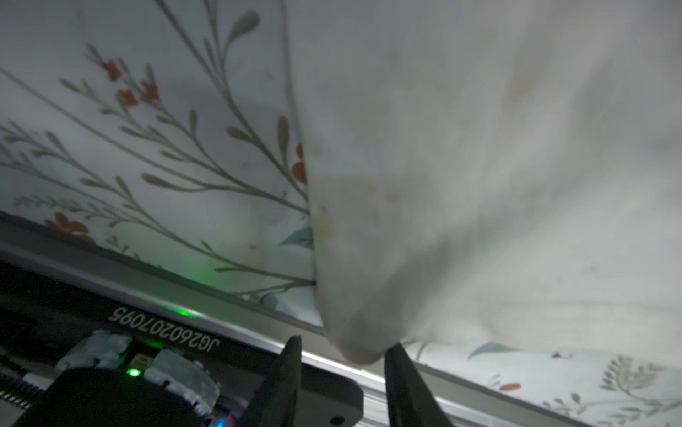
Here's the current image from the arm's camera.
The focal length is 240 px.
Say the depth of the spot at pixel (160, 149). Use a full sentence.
The spot at pixel (160, 149) is at a depth of 6.5 cm.

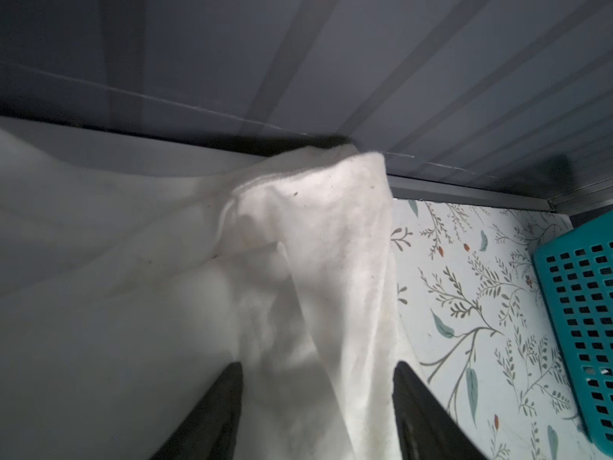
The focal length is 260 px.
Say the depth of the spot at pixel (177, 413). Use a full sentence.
The spot at pixel (177, 413) is at a depth of 8.8 cm.

